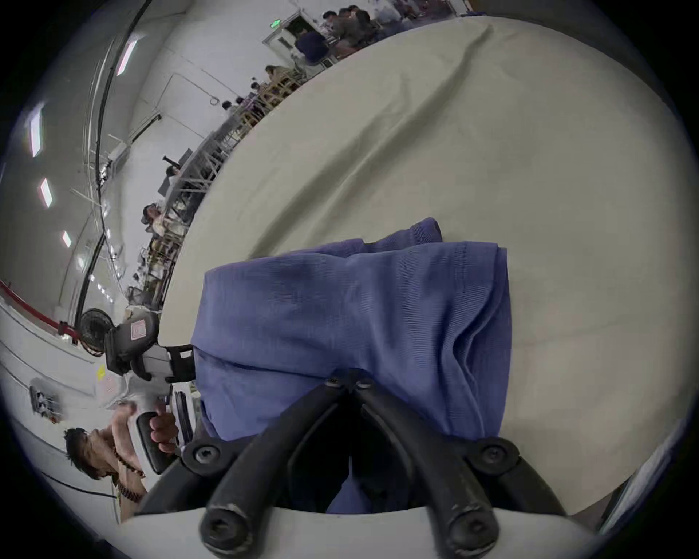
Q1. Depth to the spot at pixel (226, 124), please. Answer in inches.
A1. 69.5 in

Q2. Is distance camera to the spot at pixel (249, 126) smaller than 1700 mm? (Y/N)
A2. N

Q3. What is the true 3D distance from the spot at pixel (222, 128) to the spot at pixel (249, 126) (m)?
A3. 2.601 m

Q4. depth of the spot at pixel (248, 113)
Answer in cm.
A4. 340.1 cm

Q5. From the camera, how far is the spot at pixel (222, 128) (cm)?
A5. 172.2 cm

